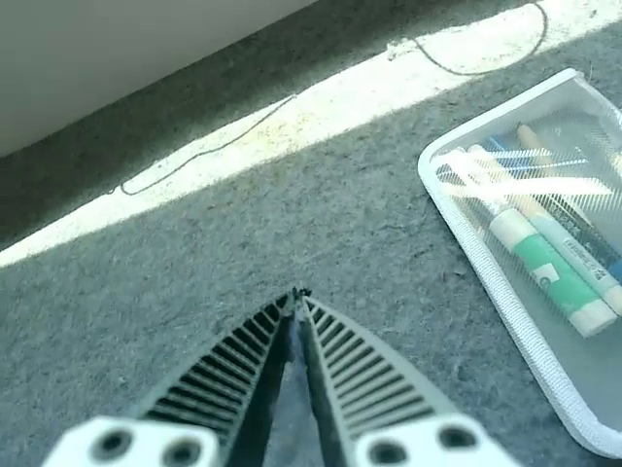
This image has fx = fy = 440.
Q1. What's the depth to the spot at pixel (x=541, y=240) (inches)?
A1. 9.9 in

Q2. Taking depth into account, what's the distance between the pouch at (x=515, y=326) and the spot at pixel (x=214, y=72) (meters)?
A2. 0.379 m

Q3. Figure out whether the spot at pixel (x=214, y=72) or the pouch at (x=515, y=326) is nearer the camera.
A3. the pouch at (x=515, y=326)

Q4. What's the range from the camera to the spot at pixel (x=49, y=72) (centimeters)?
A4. 45.4 cm

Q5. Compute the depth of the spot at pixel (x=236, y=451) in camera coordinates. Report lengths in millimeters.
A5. 78 mm

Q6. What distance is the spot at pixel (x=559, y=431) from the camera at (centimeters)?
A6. 22.0 cm

